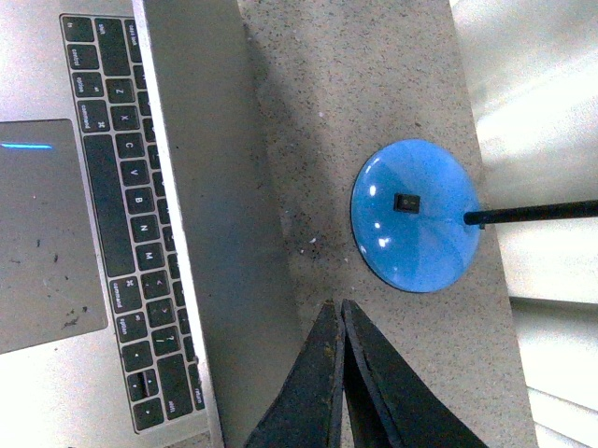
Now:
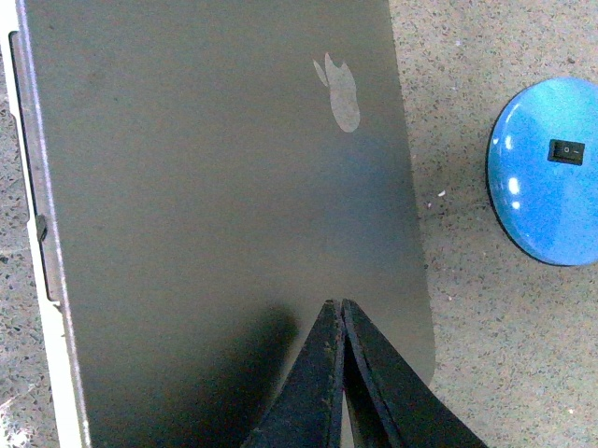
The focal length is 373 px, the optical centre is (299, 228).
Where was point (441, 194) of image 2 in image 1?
[312, 241]
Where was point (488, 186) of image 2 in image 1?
[353, 231]
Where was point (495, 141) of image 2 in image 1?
[358, 192]
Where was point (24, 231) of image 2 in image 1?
out of view
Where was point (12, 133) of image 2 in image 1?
out of view
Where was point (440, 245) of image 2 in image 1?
[313, 284]
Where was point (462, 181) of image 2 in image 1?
[330, 229]
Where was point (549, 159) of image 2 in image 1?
[394, 209]
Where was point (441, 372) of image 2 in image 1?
hidden
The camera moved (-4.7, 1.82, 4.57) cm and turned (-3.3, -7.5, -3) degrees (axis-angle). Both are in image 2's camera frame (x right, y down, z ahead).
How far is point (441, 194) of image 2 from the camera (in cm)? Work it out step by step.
In image 1: (312, 241)
Lens distortion: small
Without the rotation = (312, 241) rotated by (3.3, 7.5, 3) degrees = (361, 221)
Disparity in x = 361 − 441 = -80 px
Pixels from centre = 361 − 299 = 62 px
Depth = (focal length × move right − pixels from centre × move ahead) ÷ disparity = (373 × (-4.7) − 62 × 4.57) ÷ (-80) = (-1753.1 − 283.34) ÷ (-80) = -2036.44 ÷ (-80) = 25.5 cm
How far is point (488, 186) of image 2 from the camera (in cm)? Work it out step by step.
In image 1: (353, 231)
Lens distortion: small
Without the rotation = (353, 231) rotated by (3.3, 7.5, 3) degrees = (405, 213)
Disparity in x = 405 − 488 = -83 px
Pixels from centre = 405 − 299 = 106 px
Depth = (focal length × move right − pixels from centre × move ahead) ÷ disparity = (373 × (-4.7) − 106 × 4.57) ÷ (-83) = (-1753.1 − 484.42) ÷ (-83) = -2237.52 ÷ (-83) = 27.0 cm
